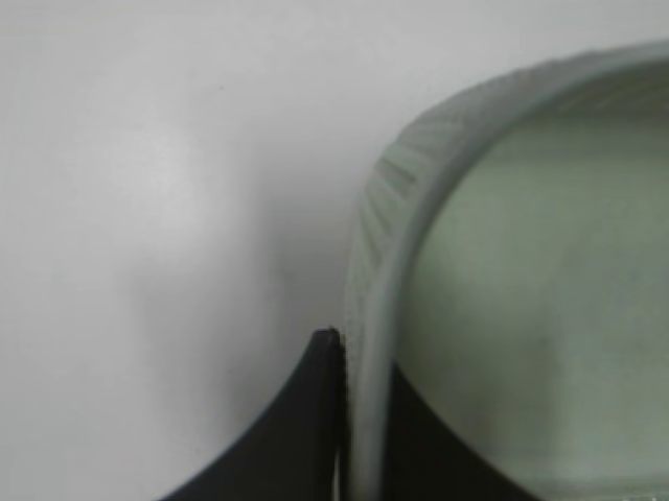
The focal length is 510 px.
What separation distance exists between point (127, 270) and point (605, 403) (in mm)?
198

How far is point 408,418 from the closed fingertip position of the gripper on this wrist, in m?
0.04

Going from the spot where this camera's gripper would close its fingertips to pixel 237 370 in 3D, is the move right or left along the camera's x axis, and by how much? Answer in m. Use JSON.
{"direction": "left", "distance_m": 0.047}

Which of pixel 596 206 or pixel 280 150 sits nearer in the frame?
pixel 596 206

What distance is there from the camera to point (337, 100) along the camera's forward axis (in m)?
0.23

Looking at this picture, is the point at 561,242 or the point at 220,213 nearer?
the point at 561,242

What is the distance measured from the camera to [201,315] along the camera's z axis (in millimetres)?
230

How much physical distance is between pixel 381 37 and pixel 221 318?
0.473 feet

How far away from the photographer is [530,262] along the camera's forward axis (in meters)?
0.19

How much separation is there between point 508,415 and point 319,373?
0.406ft

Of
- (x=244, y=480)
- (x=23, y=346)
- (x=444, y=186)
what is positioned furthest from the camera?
(x=23, y=346)

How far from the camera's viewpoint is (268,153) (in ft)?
0.74

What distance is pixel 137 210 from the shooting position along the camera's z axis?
8.59 inches

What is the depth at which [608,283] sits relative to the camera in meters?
0.19

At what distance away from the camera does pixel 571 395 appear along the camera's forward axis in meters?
0.19

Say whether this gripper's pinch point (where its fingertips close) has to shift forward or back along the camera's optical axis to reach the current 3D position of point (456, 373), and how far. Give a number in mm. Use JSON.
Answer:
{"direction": "forward", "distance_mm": 68}

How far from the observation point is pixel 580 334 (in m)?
0.19

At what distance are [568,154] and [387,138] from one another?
0.260ft

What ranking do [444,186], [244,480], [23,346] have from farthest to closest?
[23,346], [444,186], [244,480]

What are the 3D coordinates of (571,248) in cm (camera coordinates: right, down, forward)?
(8.6, 0.6, 18.7)

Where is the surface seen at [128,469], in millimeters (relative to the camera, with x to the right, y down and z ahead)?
(-92, 106, 232)

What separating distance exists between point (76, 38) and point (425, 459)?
20.7 centimetres

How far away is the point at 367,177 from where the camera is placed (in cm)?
23.6

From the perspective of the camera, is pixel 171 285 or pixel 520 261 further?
pixel 171 285

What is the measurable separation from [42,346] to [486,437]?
0.18m

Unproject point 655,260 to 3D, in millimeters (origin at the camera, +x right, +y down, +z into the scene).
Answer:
(118, 10, 190)

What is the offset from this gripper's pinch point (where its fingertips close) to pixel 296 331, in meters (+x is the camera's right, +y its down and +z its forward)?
(-0.020, 0.010, 0.119)
